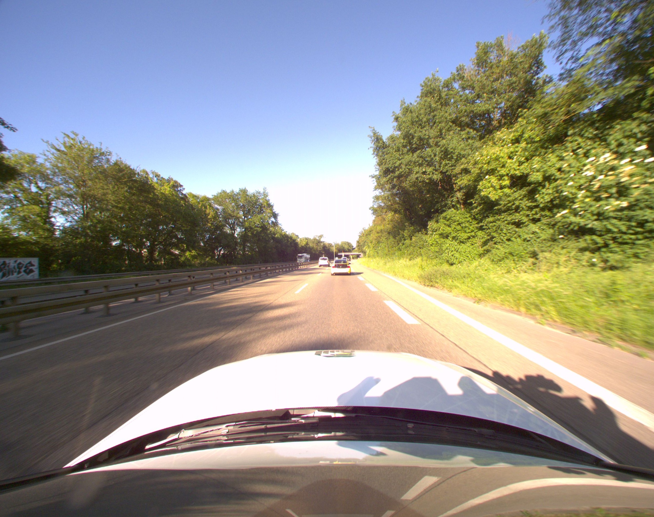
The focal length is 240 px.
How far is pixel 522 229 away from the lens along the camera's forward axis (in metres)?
12.6

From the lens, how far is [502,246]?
515 inches

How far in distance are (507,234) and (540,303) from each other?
28.4 ft

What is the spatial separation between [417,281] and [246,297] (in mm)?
9718

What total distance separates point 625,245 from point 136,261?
124ft

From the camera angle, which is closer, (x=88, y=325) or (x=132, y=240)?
(x=88, y=325)

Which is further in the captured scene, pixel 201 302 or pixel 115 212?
pixel 115 212

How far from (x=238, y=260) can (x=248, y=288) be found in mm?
45601

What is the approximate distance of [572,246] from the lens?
9.24 m

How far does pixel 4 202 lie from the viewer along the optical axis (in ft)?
69.0

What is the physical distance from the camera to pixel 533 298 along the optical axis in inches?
249

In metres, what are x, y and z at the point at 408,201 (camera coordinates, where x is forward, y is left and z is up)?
(24.75, -7.76, 5.55)

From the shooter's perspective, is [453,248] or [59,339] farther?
[453,248]

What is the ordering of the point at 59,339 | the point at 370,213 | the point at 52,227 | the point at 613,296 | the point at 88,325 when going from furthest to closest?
the point at 370,213 > the point at 52,227 > the point at 88,325 > the point at 613,296 > the point at 59,339

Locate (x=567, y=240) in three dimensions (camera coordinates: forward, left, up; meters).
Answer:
(9.62, -9.25, 0.65)

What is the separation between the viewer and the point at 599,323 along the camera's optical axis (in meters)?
4.63

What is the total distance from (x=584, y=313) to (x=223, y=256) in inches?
2094

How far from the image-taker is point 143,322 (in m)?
5.97

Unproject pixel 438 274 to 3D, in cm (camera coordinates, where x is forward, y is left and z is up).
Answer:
(1195, -524, -86)

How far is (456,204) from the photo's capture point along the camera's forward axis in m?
21.4

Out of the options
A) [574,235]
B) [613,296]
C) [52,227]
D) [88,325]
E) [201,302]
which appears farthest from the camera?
[52,227]

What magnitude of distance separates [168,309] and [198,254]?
124 ft

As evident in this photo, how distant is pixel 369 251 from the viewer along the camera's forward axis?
236ft
